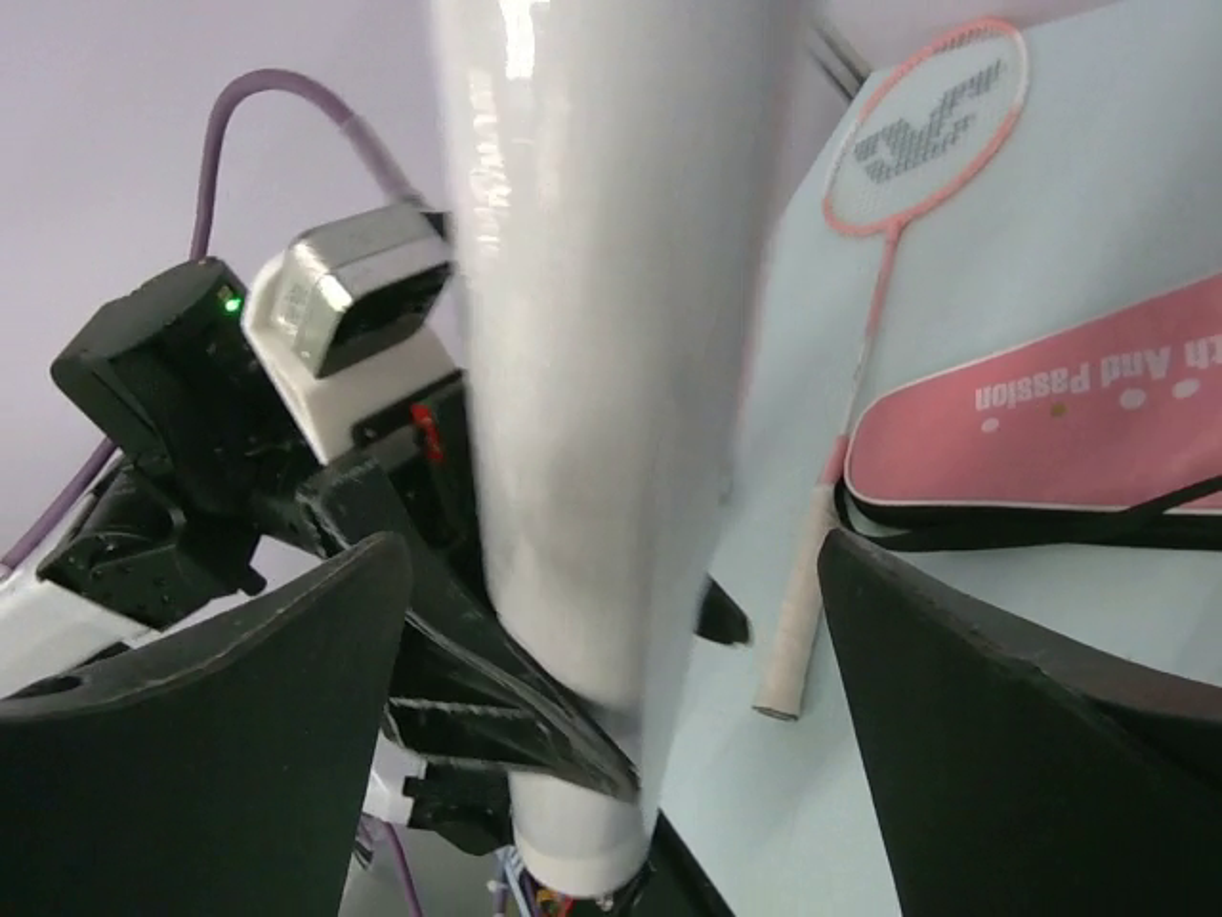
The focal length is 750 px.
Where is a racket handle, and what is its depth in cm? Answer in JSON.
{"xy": [783, 686], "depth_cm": 47.4}
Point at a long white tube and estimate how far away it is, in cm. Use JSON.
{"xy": [613, 125], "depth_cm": 12.2}
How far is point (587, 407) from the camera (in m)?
0.15
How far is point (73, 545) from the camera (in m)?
0.29
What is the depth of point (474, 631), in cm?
20.8
